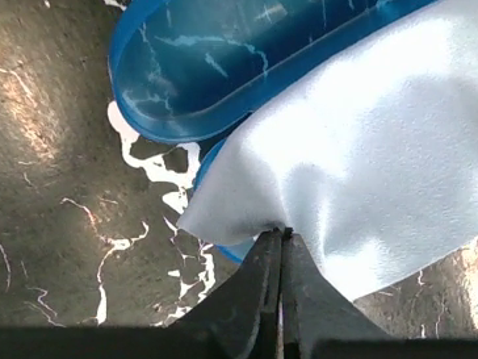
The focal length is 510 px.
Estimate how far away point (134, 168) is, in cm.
18.5
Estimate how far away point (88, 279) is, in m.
0.20
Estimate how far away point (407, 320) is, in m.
0.26
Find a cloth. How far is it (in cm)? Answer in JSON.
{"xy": [430, 130], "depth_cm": 15.3}
